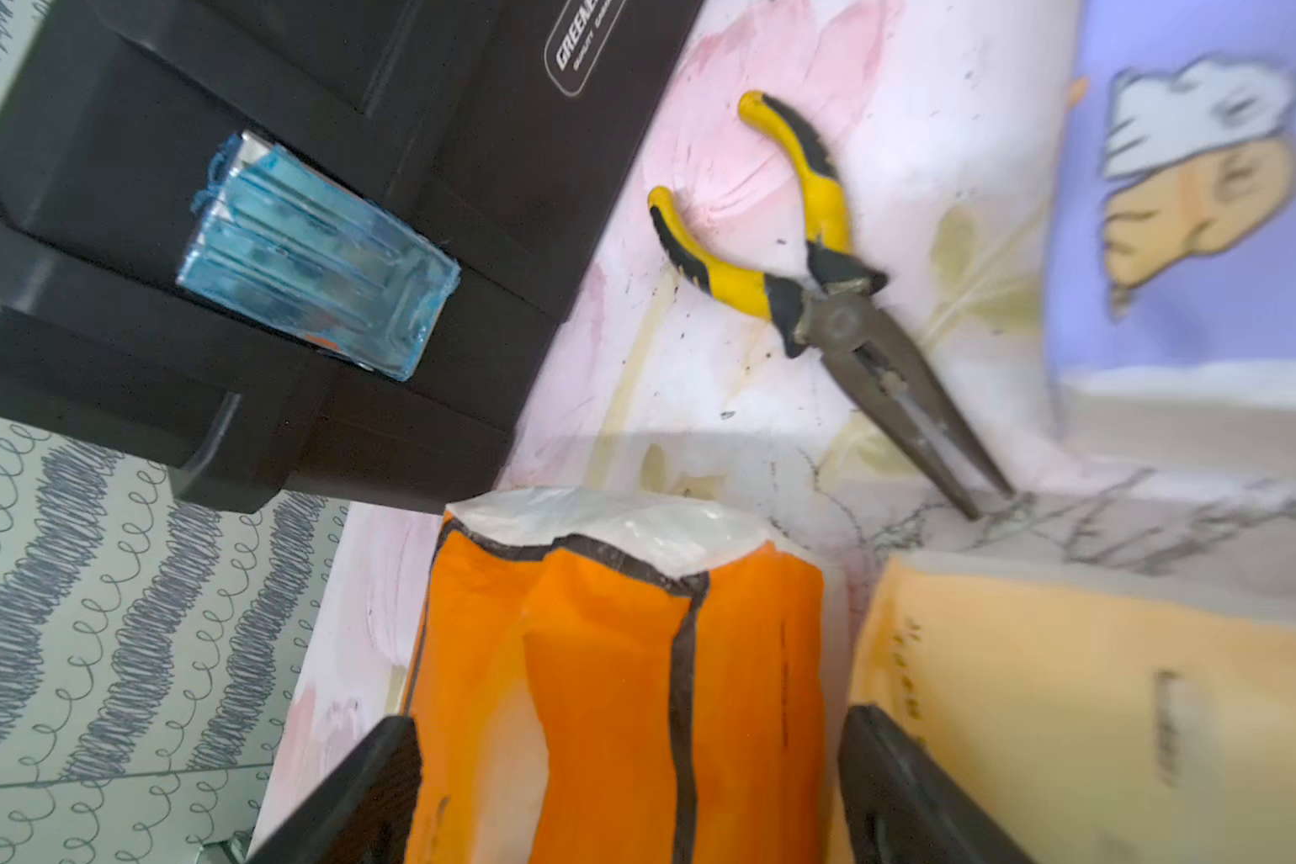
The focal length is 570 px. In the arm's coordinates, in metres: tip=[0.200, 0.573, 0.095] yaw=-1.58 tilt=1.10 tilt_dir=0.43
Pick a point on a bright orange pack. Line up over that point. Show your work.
Bright orange pack: pixel (612, 712)
Where the gripper would land: (645, 741)
Error right in the picture ≈ -0.006 m
Error up in the picture ≈ 0.004 m
Picture right, in the arm's axes = (cos(yaw), sin(yaw)) = (cos(-1.58), sin(-1.58)) = (-0.009, -1.000)
Picture up, in the arm's axes = (-sin(yaw), cos(yaw)) = (1.000, -0.009)
Move = error right × picture right + error up × picture up = -0.006 × (-0.009, -1.000) + 0.004 × (1.000, -0.009) = (0.004, 0.006) m
Goal = tip + move = (0.200, 0.573) + (0.004, 0.006) = (0.204, 0.579) m
Distance to move = √(0.004² + 0.006²) = 0.007 m
Lined up before the move (within 0.02 m)? 0.007 < 0.02, so yes
